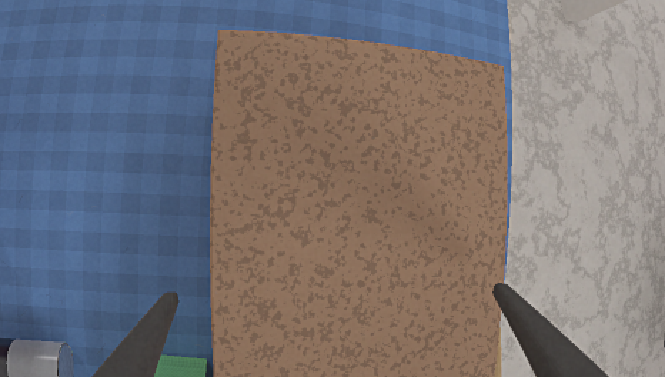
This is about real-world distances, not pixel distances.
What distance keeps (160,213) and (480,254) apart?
15.3cm

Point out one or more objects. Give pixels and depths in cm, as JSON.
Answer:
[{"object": "box", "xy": [353, 269], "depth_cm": 14.2}, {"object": "battery", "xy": [26, 363], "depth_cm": 16.4}]

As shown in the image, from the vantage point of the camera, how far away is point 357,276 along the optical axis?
142 millimetres

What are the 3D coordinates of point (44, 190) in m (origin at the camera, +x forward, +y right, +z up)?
(0.194, -0.150, 0.002)

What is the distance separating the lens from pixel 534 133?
1.18 m

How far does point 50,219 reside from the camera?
19.4 cm

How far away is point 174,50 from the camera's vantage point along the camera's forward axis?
8.42 inches

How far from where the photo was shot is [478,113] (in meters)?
0.16

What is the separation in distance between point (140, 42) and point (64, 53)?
44 millimetres

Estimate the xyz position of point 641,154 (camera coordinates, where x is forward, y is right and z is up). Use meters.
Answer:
(1.315, 1.129, 0.153)

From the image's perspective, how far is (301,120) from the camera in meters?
0.14

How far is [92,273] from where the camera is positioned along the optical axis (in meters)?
0.20

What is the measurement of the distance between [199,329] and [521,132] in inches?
45.67

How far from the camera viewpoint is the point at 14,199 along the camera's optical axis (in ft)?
0.62
